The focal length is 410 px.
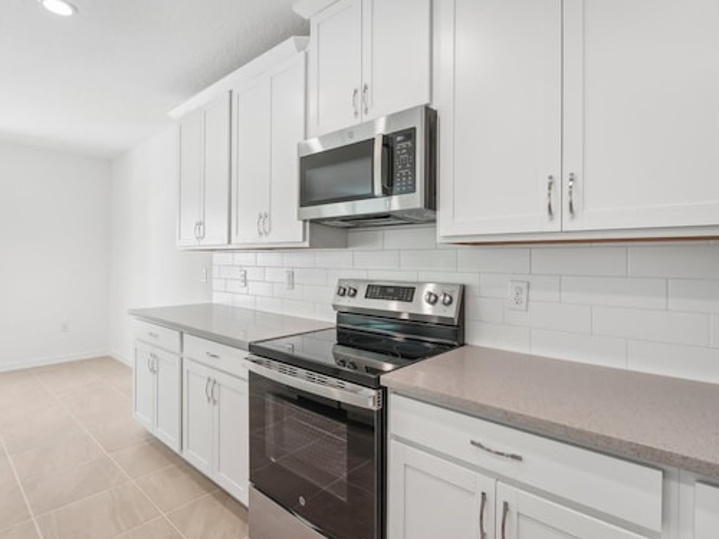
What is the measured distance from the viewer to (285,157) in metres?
2.15

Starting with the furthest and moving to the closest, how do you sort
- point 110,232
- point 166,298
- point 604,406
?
point 110,232, point 166,298, point 604,406

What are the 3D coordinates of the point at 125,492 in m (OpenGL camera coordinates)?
(-1.28, -1.22, -2.30)

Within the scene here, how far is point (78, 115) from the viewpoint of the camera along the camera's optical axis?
3.56 m

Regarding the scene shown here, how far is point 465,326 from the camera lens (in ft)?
5.93

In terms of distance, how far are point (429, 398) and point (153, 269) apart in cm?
395

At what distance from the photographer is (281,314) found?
2.69 m

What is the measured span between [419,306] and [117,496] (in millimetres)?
1933

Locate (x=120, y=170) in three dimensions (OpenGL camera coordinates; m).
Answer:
(-2.92, 1.22, -4.99)

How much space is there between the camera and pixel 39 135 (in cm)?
414

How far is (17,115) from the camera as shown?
3.55 meters

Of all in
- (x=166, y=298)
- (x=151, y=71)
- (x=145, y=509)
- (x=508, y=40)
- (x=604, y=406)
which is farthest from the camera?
(x=166, y=298)

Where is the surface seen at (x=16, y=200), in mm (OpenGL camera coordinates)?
(-3761, 763, -4504)

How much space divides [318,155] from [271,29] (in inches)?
36.7

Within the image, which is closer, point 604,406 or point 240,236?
point 604,406

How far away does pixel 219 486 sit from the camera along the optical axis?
2.30 m

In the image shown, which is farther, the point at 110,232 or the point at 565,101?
the point at 110,232

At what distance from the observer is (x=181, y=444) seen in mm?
2425

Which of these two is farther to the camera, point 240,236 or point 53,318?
point 53,318

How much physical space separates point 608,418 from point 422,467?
1.79 ft

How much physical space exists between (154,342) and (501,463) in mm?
2288

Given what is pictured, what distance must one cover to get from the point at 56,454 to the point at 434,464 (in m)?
2.70

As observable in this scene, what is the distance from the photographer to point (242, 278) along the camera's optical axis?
9.94 feet
